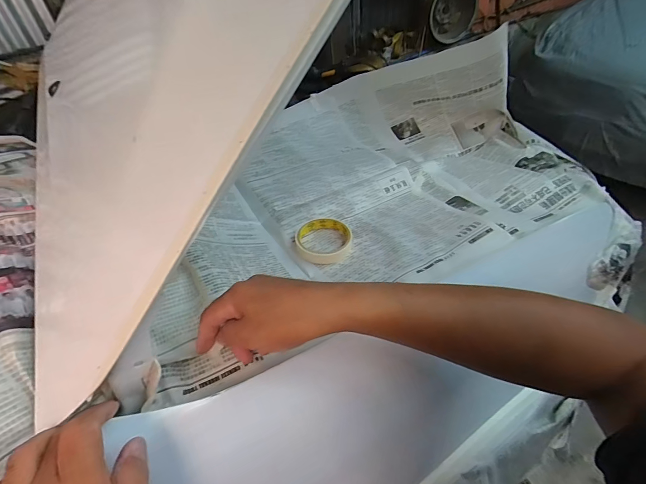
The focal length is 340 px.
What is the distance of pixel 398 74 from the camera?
0.778 metres

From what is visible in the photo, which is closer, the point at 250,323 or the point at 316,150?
the point at 250,323

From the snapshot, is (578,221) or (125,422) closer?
(125,422)

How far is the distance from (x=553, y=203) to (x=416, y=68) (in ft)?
1.320

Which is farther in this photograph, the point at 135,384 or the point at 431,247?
the point at 431,247

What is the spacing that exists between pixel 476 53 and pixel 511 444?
0.686 meters

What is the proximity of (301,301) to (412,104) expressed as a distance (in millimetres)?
701

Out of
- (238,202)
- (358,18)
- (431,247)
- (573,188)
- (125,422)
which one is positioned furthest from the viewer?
(358,18)

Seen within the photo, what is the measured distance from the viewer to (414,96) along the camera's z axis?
80.6cm

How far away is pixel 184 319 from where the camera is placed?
0.362 meters

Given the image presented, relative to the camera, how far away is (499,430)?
0.469 meters

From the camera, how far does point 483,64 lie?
2.320ft

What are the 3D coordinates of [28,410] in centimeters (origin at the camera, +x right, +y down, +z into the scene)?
(-23.0, 13.2, 26.7)

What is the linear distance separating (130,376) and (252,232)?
0.306 m

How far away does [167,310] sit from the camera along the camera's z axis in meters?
0.362

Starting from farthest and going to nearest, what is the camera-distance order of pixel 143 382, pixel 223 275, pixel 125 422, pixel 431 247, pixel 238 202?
1. pixel 238 202
2. pixel 431 247
3. pixel 223 275
4. pixel 143 382
5. pixel 125 422

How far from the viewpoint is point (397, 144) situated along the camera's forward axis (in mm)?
803

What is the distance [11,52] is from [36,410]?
6.945ft

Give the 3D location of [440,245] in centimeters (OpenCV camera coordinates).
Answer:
(18.4, 0.5, 53.5)

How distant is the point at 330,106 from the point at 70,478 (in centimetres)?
77.7

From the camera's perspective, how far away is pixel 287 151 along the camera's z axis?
0.724 meters

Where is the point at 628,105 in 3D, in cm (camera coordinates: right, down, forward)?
(155.4, -69.5, 174.0)

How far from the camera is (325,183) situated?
2.131ft
